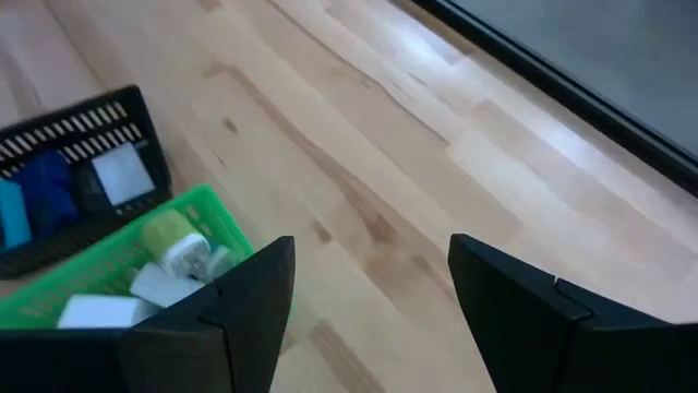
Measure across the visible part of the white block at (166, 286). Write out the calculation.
Physical size ≈ 1.9 cm
Opposite edges: (159, 304), (171, 275)
Size in the image = √((171 − 159)² + (304 − 275)²) = 31 px
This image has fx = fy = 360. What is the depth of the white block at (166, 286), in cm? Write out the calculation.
Depth = focal length × physical size ÷ size in the image = 360 × 1.9 ÷ 31 = 22.1 cm
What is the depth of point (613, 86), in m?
1.454
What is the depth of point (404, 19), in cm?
42.4
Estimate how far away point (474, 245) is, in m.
0.096
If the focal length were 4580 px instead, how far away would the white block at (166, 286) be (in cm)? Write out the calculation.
Depth = focal length × physical size ÷ size in the image = 4580 × 1.9 ÷ 31 = 280.7 cm
